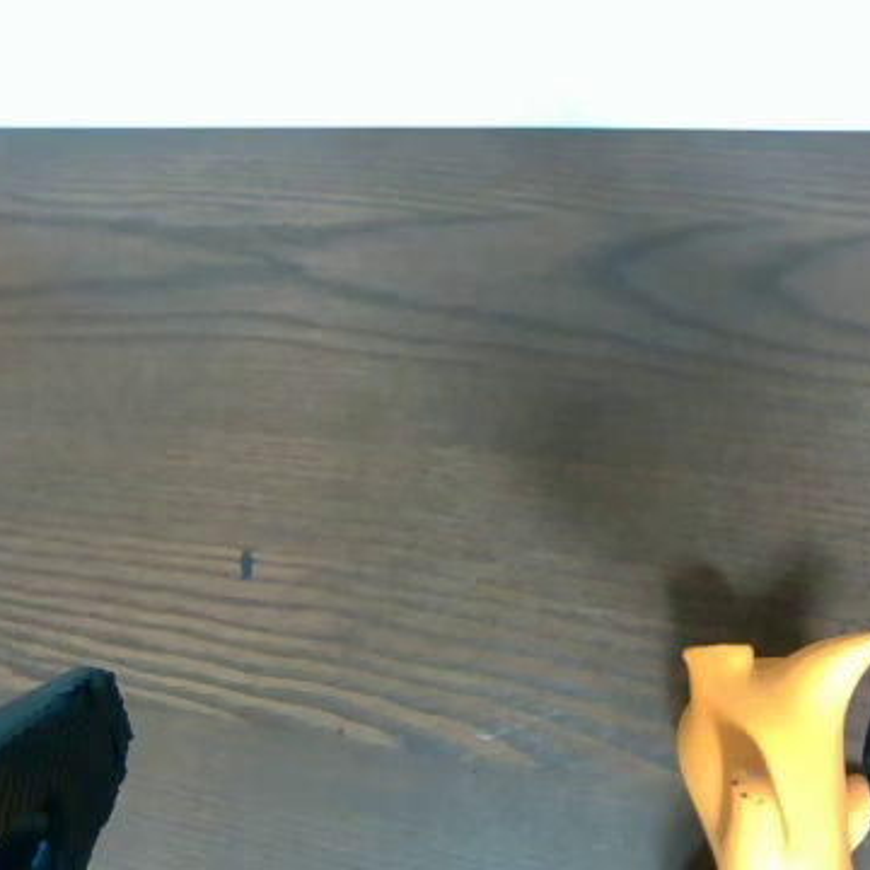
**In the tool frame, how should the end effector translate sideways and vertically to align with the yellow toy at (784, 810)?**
It's 10.0 centimetres right and 15.1 centimetres down in the gripper's frame.

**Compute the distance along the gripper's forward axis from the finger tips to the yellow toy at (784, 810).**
Roughly 10.6 centimetres.

